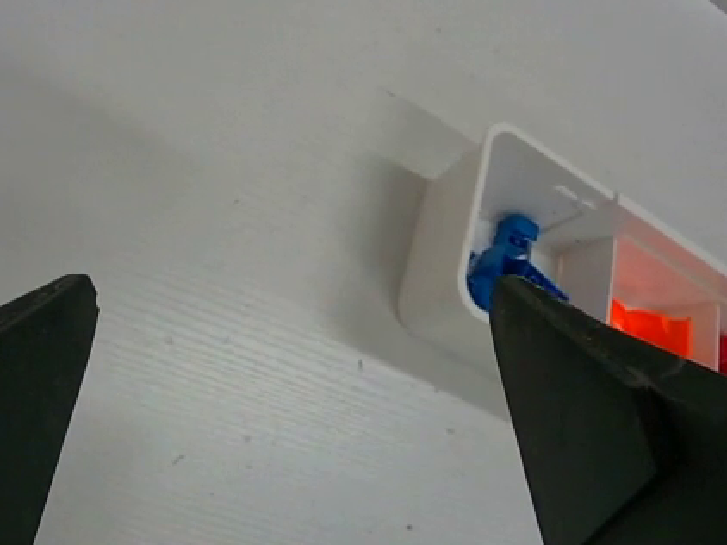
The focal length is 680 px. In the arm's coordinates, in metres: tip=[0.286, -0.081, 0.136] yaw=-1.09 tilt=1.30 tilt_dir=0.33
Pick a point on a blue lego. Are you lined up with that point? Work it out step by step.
Blue lego: at (509, 254)
Where the gripper would land if lowered straight down: (147, 373)
Error right in the picture ~ 0.177 m
Error up in the picture ~ 0.070 m
Picture right, in the arm's axes = (cos(yaw), sin(yaw)) = (cos(-1.09), sin(-1.09)) = (0.462, -0.887)
Picture up, in the arm's axes = (-sin(yaw), cos(yaw)) = (0.887, 0.462)
Move = error right * picture right + error up * picture up = 0.177 * (0.462, -0.887) + 0.070 * (0.887, 0.462) = (0.144, -0.125) m
New position = tip + move = (0.286, -0.081) + (0.144, -0.125) = (0.430, -0.206) m
Length of the move = sqrt(0.144**2 + (-0.125)**2) = 0.191 m
Lined up (within 0.02 m)? 0.191 >= 0.02, so no
